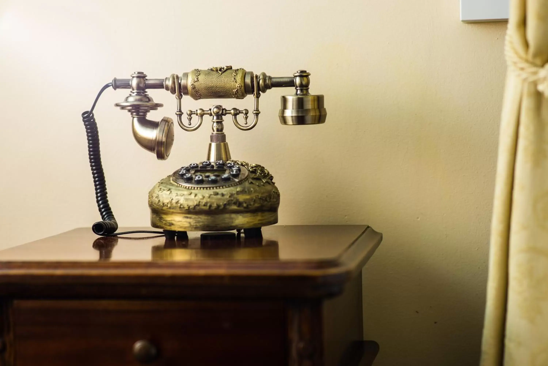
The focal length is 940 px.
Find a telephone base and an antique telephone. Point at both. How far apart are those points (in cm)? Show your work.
Telephone base: pixel (215, 198), depth ≈ 111.6 cm
Antique telephone: pixel (218, 173), depth ≈ 115.4 cm
Difference across the image ≈ 3.1 cm
Depth difference = 115.4 - 111.6 = 3.8 cm
Distance = √(difference across the image² + depth difference²) = √(3.1² + 3.8²) = 4.9 cm
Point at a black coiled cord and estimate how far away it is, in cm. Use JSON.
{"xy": [99, 176], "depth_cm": 126.5}
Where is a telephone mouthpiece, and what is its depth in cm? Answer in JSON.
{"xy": [302, 110], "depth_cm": 119.3}
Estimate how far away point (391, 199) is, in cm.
132.9
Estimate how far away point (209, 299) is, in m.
1.011
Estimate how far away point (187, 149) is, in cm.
136.6
